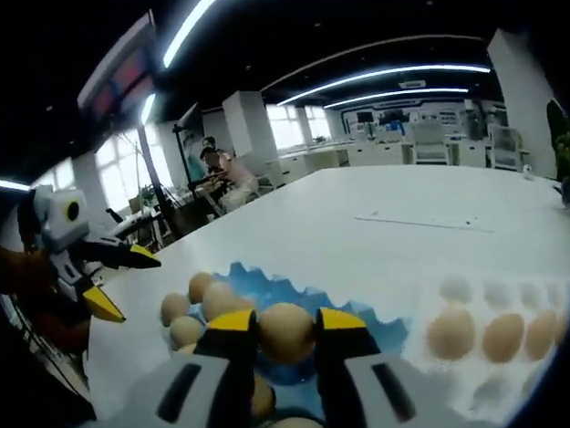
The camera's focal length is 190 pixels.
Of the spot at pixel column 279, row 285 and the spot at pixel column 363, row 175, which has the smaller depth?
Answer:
spot at pixel column 279, row 285
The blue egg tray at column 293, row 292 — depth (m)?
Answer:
0.193
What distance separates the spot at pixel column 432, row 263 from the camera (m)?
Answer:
0.192
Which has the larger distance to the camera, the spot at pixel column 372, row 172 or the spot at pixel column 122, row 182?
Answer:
spot at pixel column 122, row 182
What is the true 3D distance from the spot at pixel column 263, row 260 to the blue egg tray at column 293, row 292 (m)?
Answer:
0.138
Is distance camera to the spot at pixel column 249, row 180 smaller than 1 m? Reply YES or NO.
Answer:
NO
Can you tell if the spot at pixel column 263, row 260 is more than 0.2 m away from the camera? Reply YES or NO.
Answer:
YES
